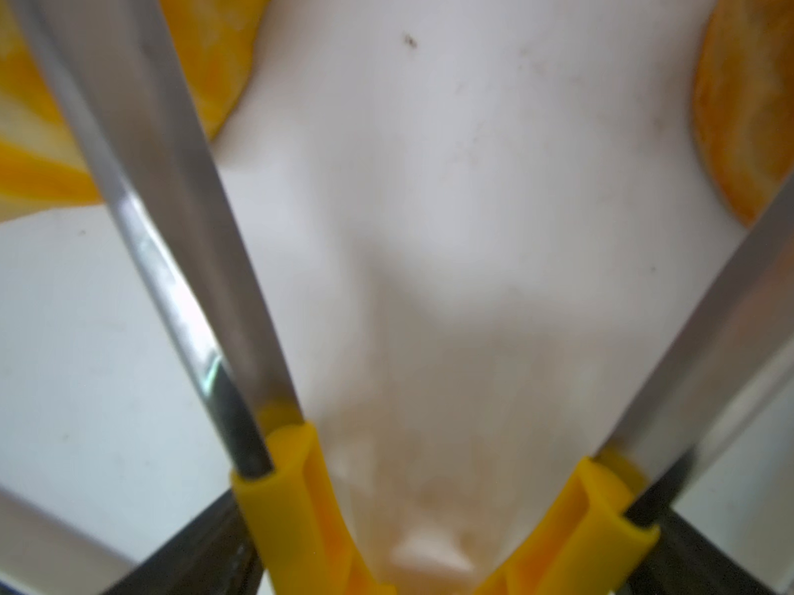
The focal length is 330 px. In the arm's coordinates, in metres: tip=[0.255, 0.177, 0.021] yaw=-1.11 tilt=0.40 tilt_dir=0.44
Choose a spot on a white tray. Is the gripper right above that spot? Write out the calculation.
White tray: at (491, 235)
Spot straight below the gripper: (437, 465)
Error right in the image ≈ 0.015 m
Error up in the image ≈ 0.066 m
Image right, in the arm's axes = (cos(yaw), sin(yaw)) = (cos(-1.11), sin(-1.11)) = (0.445, -0.896)
Image up, in the arm's axes = (-sin(yaw), cos(yaw)) = (0.896, 0.445)
Move = error right × image right + error up × image up = 0.015 × (0.445, -0.896) + 0.066 × (0.896, 0.445) = (0.066, 0.016) m
Target = tip + move = (0.255, 0.177) + (0.066, 0.016) = (0.321, 0.193) m
Distance to move = √(0.066² + 0.016²) = 0.068 m
Lined up (within 0.02 m)? 0.068 ≥ 0.02, so no
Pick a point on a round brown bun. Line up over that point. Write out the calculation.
Round brown bun: at (787, 50)
Spot straight below the gripper: (437, 465)
Error right in the image ≈ 0.069 m
Error up in the image ≈ 0.099 m
Image right, in the arm's axes = (cos(yaw), sin(yaw)) = (cos(-1.11), sin(-1.11)) = (0.445, -0.896)
Image up, in the arm's axes = (-sin(yaw), cos(yaw)) = (0.896, 0.445)
Move = error right × image right + error up × image up = 0.069 × (0.445, -0.896) + 0.099 × (0.896, 0.445) = (0.119, -0.018) m
Target = tip + move = (0.255, 0.177) + (0.119, -0.018) = (0.374, 0.159) m
Distance to move = √(0.119² + (-0.018)²) = 0.120 m
Lined up already (within 0.02 m)? 0.120 ≥ 0.02, so no
